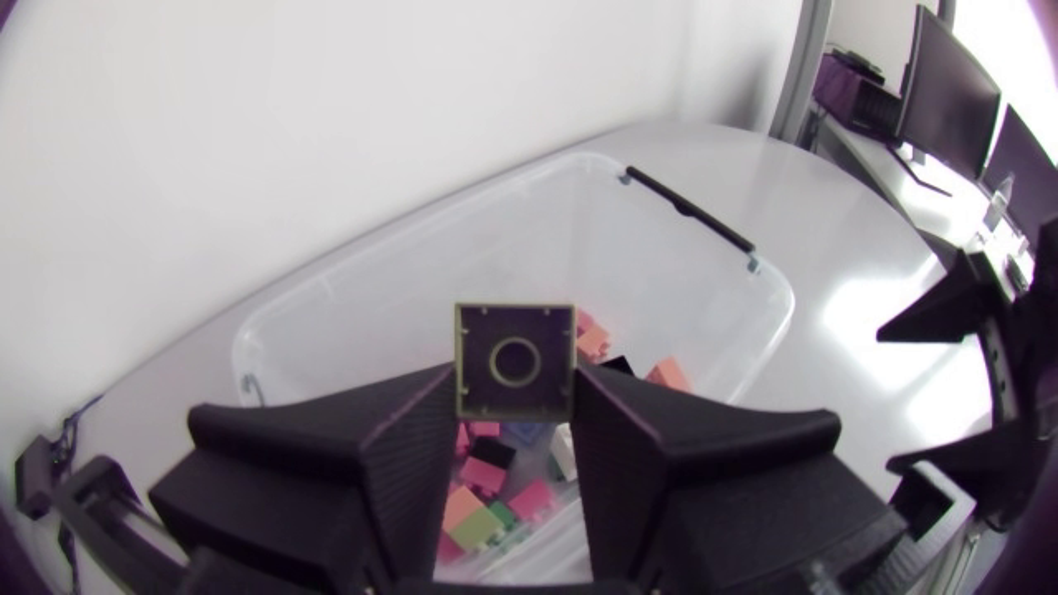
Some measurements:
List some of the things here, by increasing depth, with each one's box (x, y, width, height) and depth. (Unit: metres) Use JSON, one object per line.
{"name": "green toy block", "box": [450, 507, 54, 45], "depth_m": 0.196}
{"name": "pink toy block", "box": [443, 486, 41, 46], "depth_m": 0.209}
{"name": "pink toy block", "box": [436, 532, 29, 32], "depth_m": 0.218}
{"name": "pink toy block", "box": [508, 479, 46, 43], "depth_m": 0.237}
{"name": "pink toy block", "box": [460, 458, 46, 39], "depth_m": 0.248}
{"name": "pink toy block", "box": [646, 357, 45, 35], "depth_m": 0.265}
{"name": "pink toy block", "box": [469, 421, 32, 17], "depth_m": 0.275}
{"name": "clear plastic bin", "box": [233, 154, 561, 429], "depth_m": 0.295}
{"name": "pink toy block", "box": [575, 326, 35, 38], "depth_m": 0.323}
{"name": "pink toy block", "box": [575, 307, 20, 30], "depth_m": 0.338}

